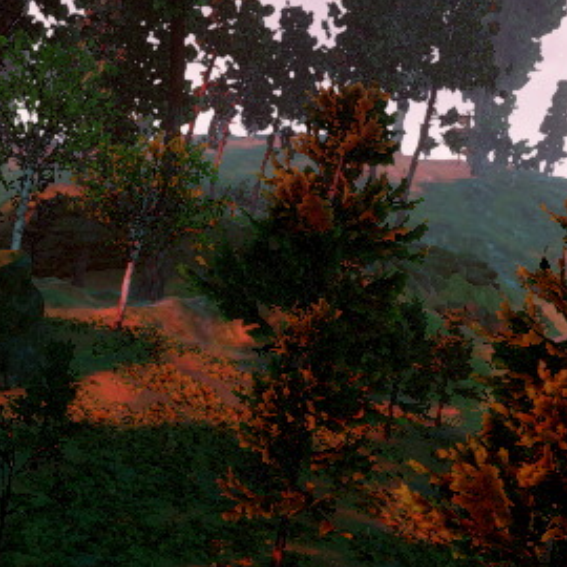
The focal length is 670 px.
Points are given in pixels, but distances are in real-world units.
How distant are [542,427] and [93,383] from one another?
66.9 feet

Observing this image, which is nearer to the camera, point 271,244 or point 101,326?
point 101,326

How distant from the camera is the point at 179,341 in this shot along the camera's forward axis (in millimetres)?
39824

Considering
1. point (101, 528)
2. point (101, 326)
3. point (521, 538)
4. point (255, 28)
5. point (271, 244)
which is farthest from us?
point (255, 28)

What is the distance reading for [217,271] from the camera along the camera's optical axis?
22.3 meters

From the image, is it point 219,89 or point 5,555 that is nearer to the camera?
point 5,555

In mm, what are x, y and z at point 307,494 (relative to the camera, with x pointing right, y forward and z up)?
(363, 14853, -4237)

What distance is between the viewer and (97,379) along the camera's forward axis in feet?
89.8

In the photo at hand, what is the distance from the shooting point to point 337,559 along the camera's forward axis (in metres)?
18.5

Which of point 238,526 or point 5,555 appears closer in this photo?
point 5,555

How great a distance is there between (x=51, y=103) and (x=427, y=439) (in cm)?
2740

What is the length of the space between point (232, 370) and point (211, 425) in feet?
20.1

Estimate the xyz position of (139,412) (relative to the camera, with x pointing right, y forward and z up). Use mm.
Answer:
(-5632, 25966, -4763)

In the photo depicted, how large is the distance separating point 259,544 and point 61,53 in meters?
31.2

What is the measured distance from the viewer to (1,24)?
45405 mm

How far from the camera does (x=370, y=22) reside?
66796 mm

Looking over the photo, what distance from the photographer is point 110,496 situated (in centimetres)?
1860

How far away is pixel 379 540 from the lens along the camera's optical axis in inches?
860

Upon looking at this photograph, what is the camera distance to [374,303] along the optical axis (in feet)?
70.8

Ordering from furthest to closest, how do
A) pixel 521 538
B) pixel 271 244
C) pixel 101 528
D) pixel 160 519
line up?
pixel 271 244
pixel 160 519
pixel 101 528
pixel 521 538

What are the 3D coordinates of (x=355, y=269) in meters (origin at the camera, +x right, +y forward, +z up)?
(3.88, 39.73, 1.05)

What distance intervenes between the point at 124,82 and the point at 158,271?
633 inches

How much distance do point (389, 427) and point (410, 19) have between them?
57126 mm
